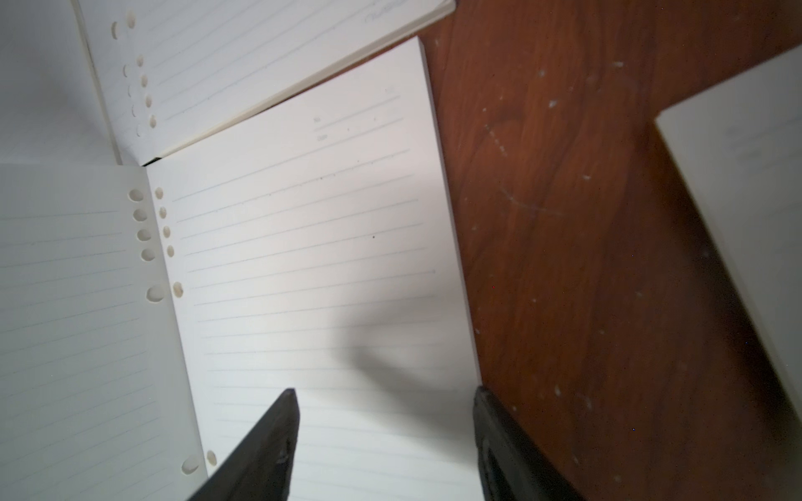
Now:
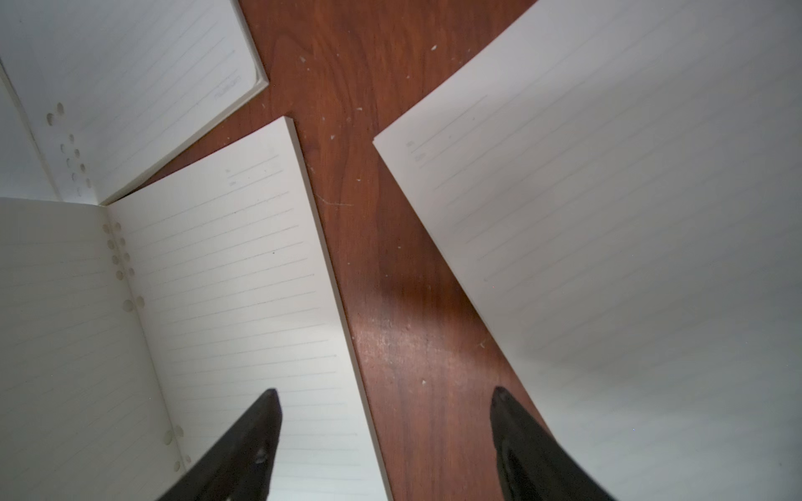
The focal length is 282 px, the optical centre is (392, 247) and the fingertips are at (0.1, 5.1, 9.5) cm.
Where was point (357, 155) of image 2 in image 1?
[593, 138]
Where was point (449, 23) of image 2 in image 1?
out of view
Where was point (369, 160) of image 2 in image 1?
[616, 149]
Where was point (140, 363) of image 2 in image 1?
[171, 364]
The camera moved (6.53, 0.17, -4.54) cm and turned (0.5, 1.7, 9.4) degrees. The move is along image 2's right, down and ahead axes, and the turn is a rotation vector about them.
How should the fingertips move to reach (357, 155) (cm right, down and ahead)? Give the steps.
Match in image 1: (593, 138)
Lens distortion: small
Corrected for the turn = (593, 138) rotated by (-0.5, -1.7, -9.4) degrees = (560, 113)
Parallax in x = 560 - 357 = 203 px
Pixels from centre = 560 - 392 = 168 px
Depth = (focal length * move right - pixels from centre * move ahead) / parallax = (282 * 6.53 - 168 * (-4.54)) / 203 = (1841.46 - (-762.72)) / 203 = 2604.18 / 203 = 12.8 cm
Right of the camera ~ -1.6 cm
Down from the camera ~ -3.9 cm
Offset = (right, down, depth) - fingertips = (-1.6, -3.9, 12.8) - (0.1, 5.1, 9.5) = (-1.7, -9.0, 3.3) cm
Between the fingers? no
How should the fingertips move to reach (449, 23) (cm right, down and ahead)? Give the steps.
Match in image 1: out of view, so can't triangulate
Depth ~ 10.9 cm
Right of the camera ~ 2.2 cm
Down from the camera ~ -8.1 cm
Offset = (right, down, depth) - fingertips = (2.2, -8.1, 10.9) - (0.1, 5.1, 9.5) = (2.1, -13.2, 1.4) cm
Between the fingers? no
